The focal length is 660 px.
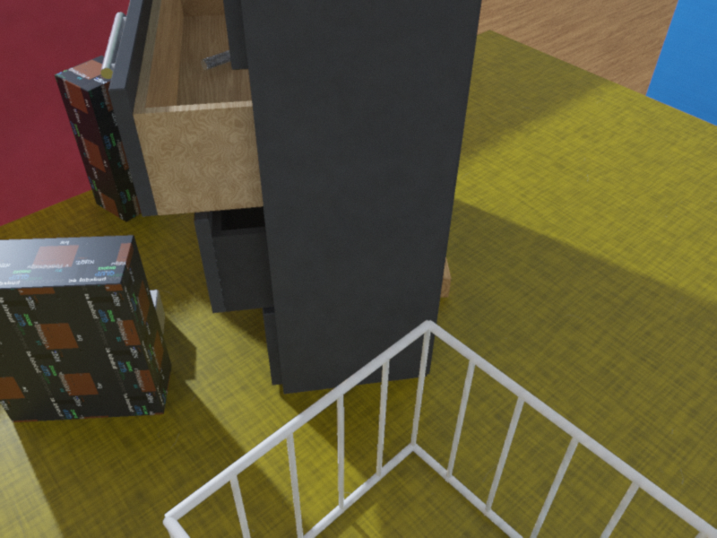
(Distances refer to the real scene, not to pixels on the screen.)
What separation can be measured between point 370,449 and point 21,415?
0.357 m

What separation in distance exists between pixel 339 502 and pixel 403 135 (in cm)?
33.2

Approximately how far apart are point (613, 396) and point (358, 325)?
29.4 cm

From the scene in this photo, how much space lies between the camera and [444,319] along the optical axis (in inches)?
31.01

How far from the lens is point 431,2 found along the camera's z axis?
1.441 ft

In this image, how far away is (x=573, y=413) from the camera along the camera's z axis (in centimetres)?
69.2

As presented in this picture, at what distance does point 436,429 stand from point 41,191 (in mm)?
862

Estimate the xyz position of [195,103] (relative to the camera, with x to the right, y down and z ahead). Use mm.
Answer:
(-164, -167, 660)

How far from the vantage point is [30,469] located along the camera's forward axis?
63.7cm

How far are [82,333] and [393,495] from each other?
1.064ft

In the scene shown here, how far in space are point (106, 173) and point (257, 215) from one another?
274mm

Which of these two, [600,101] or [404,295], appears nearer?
[404,295]

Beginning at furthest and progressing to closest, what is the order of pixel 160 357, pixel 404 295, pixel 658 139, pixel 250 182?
pixel 658 139 → pixel 160 357 → pixel 404 295 → pixel 250 182

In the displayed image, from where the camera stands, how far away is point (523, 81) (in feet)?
4.047

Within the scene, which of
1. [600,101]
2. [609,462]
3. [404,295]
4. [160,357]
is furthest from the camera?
[600,101]

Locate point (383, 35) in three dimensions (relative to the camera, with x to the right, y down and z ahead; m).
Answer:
(0.017, -0.160, 0.449)

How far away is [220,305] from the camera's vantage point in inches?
24.06

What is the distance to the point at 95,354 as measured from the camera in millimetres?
612

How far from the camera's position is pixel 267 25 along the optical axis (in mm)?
432

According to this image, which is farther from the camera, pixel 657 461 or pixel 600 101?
pixel 600 101

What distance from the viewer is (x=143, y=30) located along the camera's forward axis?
21.83 inches

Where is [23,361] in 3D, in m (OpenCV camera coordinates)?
(-0.312, 0.087, 0.612)

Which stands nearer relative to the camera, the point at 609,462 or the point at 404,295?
the point at 609,462
